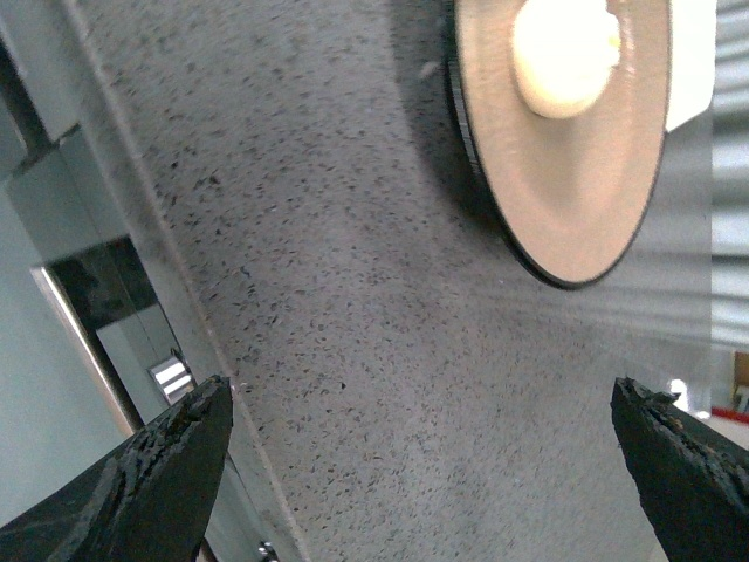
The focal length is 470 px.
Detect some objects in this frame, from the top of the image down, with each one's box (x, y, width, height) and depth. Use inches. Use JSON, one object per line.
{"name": "brown plate", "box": [448, 0, 221, 288], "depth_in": 10.0}
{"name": "pale yellow round food", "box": [513, 0, 107, 118], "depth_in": 7.7}

